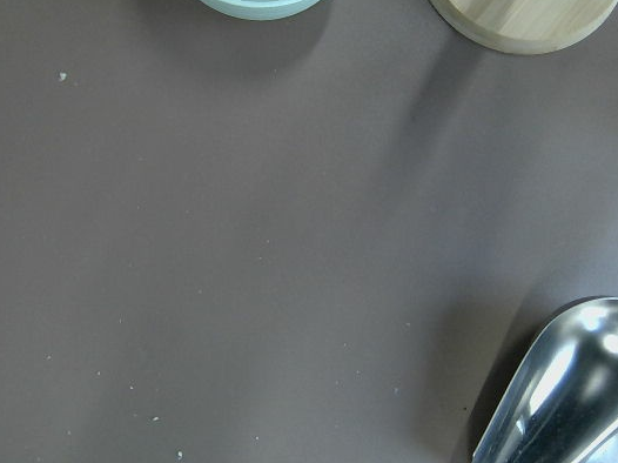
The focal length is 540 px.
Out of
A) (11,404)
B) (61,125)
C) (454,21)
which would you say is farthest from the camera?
(454,21)

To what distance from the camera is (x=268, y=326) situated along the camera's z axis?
1.139 ft

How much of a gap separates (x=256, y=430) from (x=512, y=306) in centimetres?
18.4

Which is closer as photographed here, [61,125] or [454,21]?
[61,125]

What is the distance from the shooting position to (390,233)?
0.36m

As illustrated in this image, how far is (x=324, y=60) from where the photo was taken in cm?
36.9

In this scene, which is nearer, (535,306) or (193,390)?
(193,390)

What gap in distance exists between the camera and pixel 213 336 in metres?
0.34

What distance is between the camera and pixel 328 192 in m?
0.36

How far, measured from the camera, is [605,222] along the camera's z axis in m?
0.37

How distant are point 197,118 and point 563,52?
255mm

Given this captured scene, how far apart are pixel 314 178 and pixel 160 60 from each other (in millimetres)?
130

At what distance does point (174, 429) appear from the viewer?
1.101 ft

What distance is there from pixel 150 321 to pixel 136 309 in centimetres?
1.2

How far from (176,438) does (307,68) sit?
0.26 meters

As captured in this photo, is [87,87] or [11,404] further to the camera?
[87,87]

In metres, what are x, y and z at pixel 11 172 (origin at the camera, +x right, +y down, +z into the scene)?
(-0.193, -0.038, 0.345)

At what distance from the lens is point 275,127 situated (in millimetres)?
362

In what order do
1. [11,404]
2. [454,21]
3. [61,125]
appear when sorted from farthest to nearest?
[454,21] → [61,125] → [11,404]

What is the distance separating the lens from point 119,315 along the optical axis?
1.118 ft

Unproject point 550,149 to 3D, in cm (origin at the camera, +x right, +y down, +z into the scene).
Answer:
(16.3, -5.5, 37.4)

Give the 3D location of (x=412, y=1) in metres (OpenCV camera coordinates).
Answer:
(0.072, -0.159, 0.379)

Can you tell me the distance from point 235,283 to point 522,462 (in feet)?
0.68
